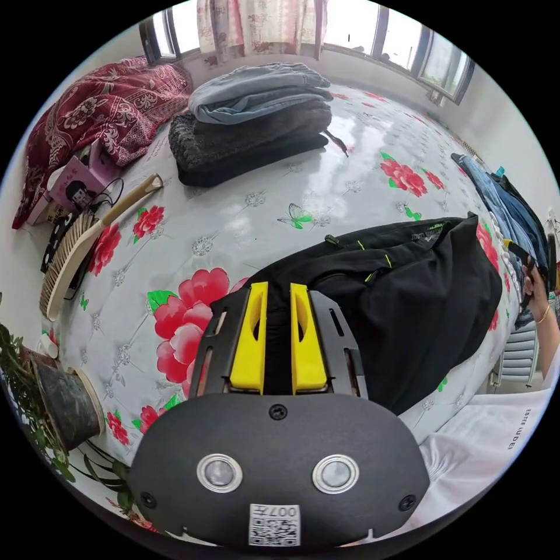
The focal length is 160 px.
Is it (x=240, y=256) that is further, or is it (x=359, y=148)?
(x=359, y=148)

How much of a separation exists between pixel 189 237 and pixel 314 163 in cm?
29.1

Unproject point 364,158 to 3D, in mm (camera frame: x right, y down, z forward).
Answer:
(207, -314, 308)

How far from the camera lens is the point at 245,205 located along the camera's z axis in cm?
25.5

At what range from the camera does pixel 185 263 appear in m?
0.226

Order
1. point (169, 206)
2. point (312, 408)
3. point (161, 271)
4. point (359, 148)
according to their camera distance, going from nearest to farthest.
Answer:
1. point (312, 408)
2. point (161, 271)
3. point (169, 206)
4. point (359, 148)

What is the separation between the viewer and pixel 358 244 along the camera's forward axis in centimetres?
22.7

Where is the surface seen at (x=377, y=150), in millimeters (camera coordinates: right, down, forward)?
(272, -378, 325)

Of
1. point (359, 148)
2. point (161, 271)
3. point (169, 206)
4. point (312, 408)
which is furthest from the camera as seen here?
point (359, 148)

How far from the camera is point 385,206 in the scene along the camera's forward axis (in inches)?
10.34

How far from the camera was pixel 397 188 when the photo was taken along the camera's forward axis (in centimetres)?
28.1

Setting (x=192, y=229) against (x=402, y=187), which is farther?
(x=402, y=187)

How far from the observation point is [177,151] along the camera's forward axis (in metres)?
0.210

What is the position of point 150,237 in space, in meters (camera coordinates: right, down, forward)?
(-0.248, -0.088, 0.242)

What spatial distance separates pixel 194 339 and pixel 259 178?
0.971 feet

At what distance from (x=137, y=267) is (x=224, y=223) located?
0.592ft

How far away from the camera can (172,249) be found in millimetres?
233

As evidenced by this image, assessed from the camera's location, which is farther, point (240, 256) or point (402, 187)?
point (402, 187)

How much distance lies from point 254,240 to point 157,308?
0.184 meters

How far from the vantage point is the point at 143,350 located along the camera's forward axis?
191 mm

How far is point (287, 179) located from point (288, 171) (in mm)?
25

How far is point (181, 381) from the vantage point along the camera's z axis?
183 mm

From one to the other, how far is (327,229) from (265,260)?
0.110m
